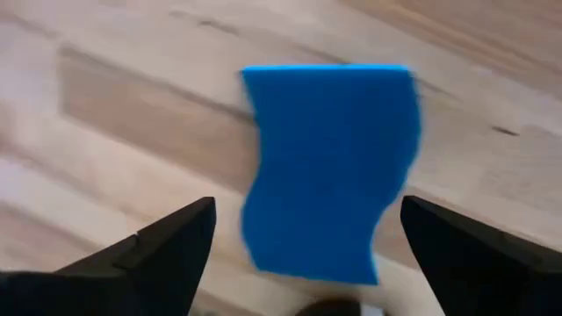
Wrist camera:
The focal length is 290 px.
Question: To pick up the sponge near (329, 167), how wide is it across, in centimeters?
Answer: about 7.1 cm

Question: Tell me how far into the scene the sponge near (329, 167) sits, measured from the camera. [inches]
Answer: about 5.2 in

